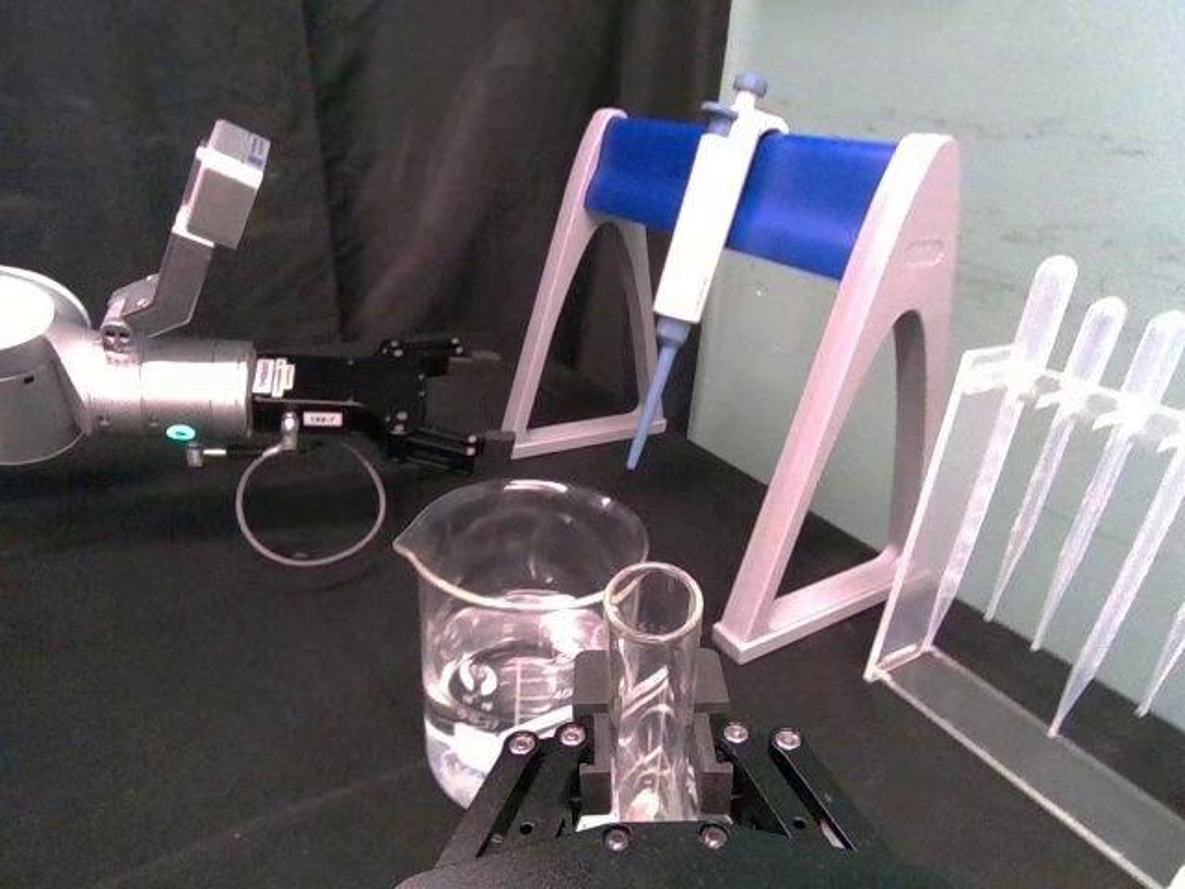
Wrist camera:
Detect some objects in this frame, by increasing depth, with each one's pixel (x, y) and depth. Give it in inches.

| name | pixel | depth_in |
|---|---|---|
| white pipette | [1154, 363] | 10.8 |
| white pipette | [1100, 328] | 11.4 |
| white pipette | [1147, 530] | 11.4 |
| white pipette | [1039, 323] | 12.1 |
| blue pipette stand | [876, 219] | 13.3 |
| glass beaker | [513, 576] | 13.3 |
| white pipette | [724, 154] | 15.7 |
| clear acrylic rack | [1050, 499] | 27.6 |

